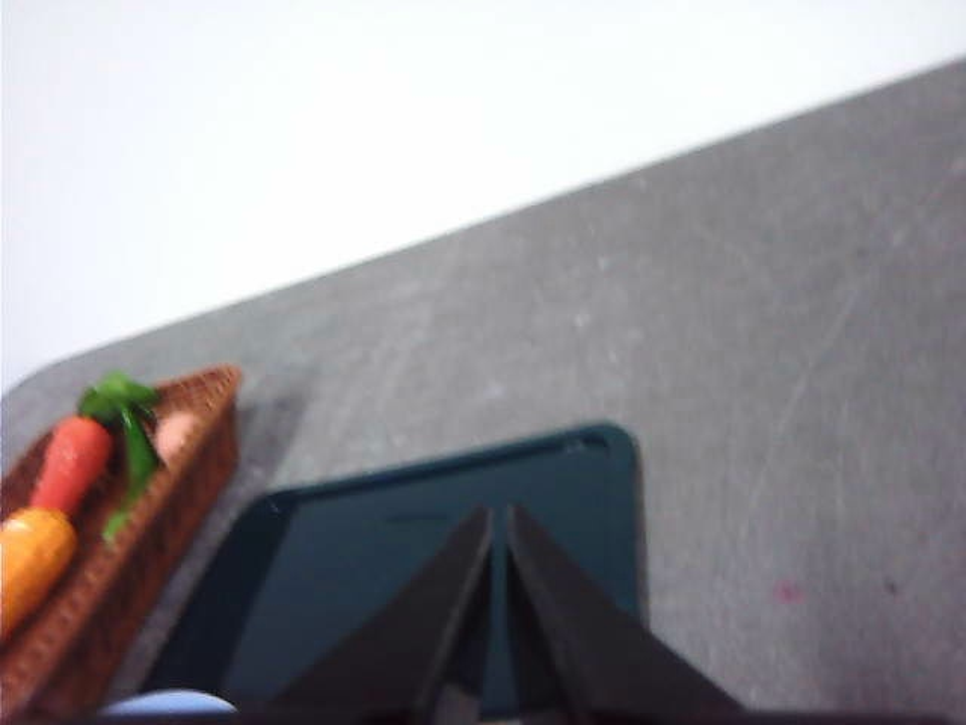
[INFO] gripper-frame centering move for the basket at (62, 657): left 0.21 m, then down 0.18 m
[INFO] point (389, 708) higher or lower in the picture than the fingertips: lower
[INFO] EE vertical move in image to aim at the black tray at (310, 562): down
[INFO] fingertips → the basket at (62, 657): 0.32 m
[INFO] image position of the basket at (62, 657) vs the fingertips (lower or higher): lower
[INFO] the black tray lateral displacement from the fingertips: left 0.11 m
